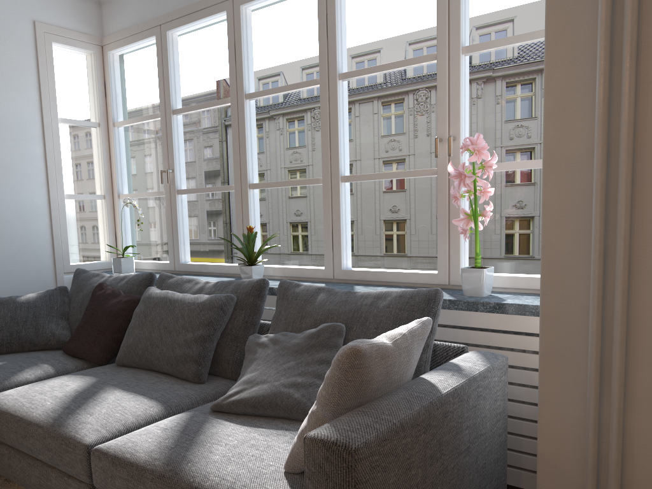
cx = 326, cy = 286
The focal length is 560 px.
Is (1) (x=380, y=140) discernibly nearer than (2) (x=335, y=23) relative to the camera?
No

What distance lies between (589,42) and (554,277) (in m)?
0.59

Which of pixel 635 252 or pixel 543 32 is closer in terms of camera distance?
pixel 635 252

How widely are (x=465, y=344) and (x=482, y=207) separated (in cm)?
5642

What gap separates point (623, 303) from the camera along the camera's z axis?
1.38 meters

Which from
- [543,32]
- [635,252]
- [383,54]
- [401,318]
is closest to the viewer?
[635,252]

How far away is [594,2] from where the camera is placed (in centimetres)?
137

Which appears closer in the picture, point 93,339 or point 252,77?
point 93,339

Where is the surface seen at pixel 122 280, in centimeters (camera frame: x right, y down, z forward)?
(-120, -4, 333)

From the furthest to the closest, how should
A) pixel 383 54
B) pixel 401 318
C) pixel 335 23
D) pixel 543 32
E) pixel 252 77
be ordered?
pixel 383 54 → pixel 252 77 → pixel 335 23 → pixel 543 32 → pixel 401 318

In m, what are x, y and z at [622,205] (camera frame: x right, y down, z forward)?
(0.71, -0.19, 1.35)

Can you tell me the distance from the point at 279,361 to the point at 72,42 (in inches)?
124

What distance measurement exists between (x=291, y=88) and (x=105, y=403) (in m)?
1.94

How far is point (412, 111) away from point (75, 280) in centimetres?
5881

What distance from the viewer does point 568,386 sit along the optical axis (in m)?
1.51

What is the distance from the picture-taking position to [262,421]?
2.03 metres

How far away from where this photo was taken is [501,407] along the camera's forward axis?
2007 millimetres

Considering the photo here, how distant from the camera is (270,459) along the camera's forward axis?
1.72 metres

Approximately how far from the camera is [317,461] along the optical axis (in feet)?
4.32

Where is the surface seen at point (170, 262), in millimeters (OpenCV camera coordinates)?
(-1097, -171, 3969)

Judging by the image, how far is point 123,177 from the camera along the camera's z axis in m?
37.7

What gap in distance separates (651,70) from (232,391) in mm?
1657

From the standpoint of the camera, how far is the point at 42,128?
12.6ft
